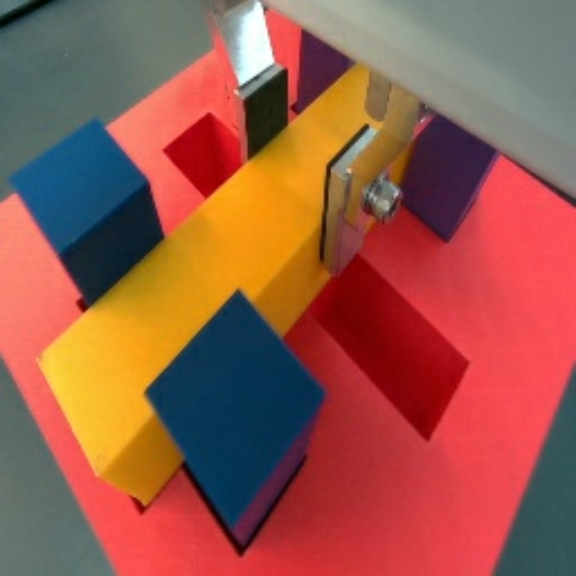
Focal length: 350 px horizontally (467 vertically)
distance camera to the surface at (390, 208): 10.8 cm
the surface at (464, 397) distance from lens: 13.8 cm
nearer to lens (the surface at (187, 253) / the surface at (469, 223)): the surface at (187, 253)
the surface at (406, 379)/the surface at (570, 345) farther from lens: the surface at (406, 379)
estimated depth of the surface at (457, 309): 15.4 cm
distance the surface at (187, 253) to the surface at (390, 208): 6.6 cm
